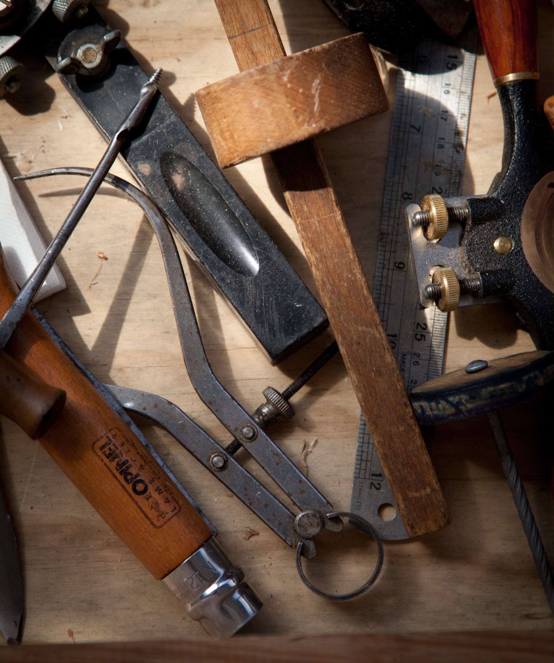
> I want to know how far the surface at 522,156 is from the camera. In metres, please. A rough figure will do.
0.24m.
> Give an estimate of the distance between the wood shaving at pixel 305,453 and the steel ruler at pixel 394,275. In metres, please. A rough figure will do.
0.07m.
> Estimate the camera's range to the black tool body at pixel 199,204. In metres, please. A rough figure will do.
0.24m.
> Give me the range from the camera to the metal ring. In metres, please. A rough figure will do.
0.23m.
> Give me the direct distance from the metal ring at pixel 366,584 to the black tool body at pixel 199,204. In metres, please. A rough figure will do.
0.14m.
